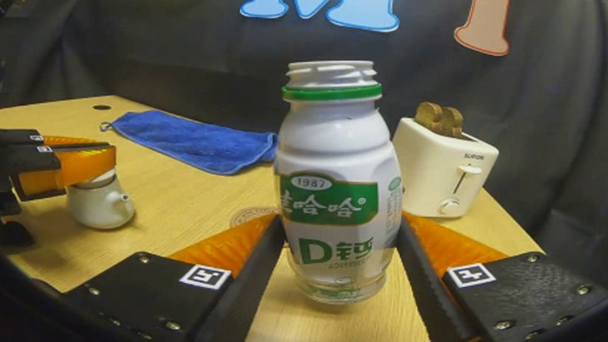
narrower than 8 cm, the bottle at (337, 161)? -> yes
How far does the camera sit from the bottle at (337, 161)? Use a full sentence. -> Judging by eye, the bottle at (337, 161) is 10 cm from the camera.
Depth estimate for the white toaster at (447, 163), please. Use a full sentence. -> In camera coordinates, the white toaster at (447, 163) has a depth of 31 cm.
